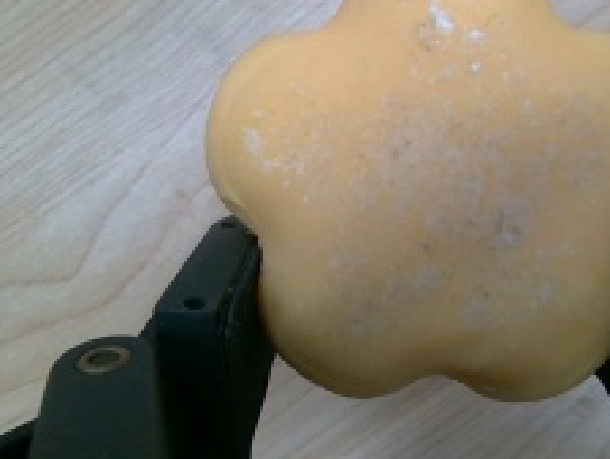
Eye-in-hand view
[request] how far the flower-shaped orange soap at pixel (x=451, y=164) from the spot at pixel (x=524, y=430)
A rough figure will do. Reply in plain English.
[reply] A string stretched from the flower-shaped orange soap at pixel (x=451, y=164) to the spot at pixel (x=524, y=430) would measure 0.10 meters.
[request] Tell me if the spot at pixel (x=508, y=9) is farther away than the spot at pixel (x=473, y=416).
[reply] no
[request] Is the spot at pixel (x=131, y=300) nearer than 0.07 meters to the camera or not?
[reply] no
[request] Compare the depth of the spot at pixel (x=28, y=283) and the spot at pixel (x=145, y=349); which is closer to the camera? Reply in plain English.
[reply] Of the spot at pixel (x=145, y=349) and the spot at pixel (x=28, y=283), the one nearer the lens is the spot at pixel (x=145, y=349).
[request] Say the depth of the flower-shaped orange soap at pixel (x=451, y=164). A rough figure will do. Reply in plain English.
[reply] From the lens, the flower-shaped orange soap at pixel (x=451, y=164) is about 0.07 meters away.
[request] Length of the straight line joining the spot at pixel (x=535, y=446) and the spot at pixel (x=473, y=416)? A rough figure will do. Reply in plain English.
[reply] The spot at pixel (x=473, y=416) lies at a distance from the spot at pixel (x=535, y=446) of about 0.02 meters.
